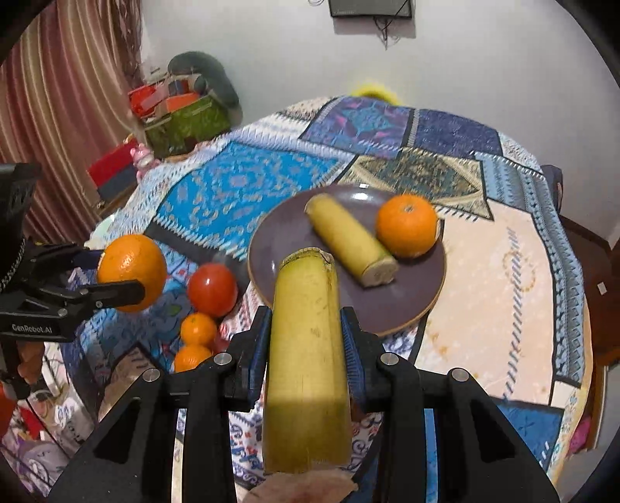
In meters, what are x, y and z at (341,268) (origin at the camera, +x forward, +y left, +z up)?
(0.226, -0.037, -0.011)

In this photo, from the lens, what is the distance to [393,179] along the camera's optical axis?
33.3cm

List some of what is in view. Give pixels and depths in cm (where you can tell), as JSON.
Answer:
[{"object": "curtain", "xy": [58, 115]}, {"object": "dark plate", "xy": [419, 293], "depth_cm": 18.8}, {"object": "small orange", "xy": [407, 226], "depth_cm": 19.5}, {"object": "red tomato", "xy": [212, 290], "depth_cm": 19.6}]

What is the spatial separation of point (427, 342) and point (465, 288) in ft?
0.232

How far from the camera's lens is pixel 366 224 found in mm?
251

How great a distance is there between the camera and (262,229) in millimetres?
255

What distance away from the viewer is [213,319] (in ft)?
0.664

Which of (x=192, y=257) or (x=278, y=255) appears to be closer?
(x=278, y=255)

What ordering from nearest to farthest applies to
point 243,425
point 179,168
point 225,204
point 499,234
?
point 243,425 → point 499,234 → point 225,204 → point 179,168

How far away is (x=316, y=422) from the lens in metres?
0.068

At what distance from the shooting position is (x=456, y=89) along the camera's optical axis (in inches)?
30.65

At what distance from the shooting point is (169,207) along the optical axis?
12.99 inches

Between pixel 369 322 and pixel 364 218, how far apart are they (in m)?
0.122

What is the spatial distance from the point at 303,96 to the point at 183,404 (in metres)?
1.489

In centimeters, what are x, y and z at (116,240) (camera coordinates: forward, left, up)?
(15.3, 15.2, 1.3)

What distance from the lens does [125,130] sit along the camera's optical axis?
1.133 m

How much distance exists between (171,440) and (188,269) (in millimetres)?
227

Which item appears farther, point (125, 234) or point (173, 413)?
point (125, 234)
